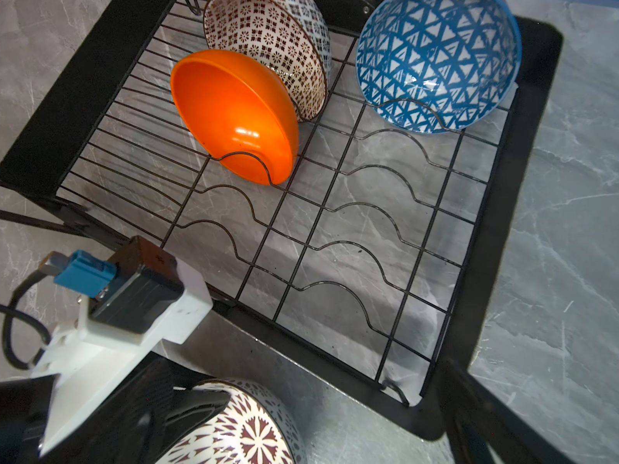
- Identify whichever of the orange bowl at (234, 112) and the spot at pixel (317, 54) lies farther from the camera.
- It's the orange bowl at (234, 112).
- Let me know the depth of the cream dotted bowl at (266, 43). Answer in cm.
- Around 21.5 cm.
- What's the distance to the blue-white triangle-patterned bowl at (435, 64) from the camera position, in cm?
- About 23.5 cm.
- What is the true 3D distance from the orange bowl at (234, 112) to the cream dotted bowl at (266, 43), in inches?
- I'd say 2.3 in.
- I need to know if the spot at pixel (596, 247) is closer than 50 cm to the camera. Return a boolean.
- true
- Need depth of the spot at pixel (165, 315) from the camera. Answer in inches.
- The depth is 4.9 in.
